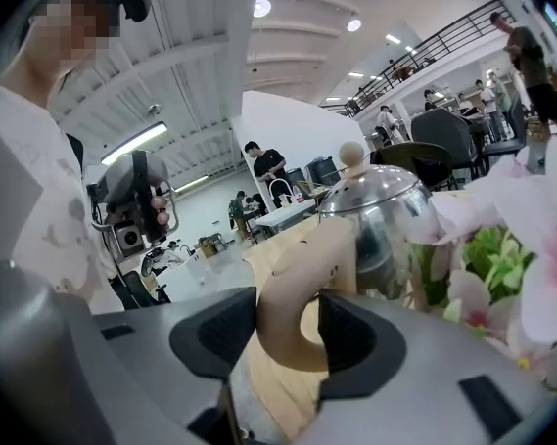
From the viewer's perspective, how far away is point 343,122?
377.1 cm

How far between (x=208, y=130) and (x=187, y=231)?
365.7 cm

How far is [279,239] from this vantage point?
830 millimetres

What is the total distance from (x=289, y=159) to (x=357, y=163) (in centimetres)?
320.1

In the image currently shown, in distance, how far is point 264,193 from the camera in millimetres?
2770

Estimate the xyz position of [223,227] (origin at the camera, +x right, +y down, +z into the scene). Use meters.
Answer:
(-2.025, 0.188, 5.298)

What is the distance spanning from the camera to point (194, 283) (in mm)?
2799

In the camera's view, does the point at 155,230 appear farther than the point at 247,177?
No

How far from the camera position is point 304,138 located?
3.214 m

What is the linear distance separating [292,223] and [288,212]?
10.8 centimetres

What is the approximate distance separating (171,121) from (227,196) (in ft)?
11.269

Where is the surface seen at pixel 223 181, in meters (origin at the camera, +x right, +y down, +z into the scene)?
(-2.046, -1.518, 5.211)

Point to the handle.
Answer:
(287, 289)

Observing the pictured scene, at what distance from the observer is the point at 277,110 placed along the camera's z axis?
2969 mm

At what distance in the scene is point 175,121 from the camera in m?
1.950

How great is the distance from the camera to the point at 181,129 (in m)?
2.238

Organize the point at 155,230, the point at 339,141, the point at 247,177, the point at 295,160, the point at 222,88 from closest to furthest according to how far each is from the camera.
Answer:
the point at 155,230
the point at 222,88
the point at 295,160
the point at 339,141
the point at 247,177

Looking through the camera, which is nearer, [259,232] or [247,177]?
[259,232]
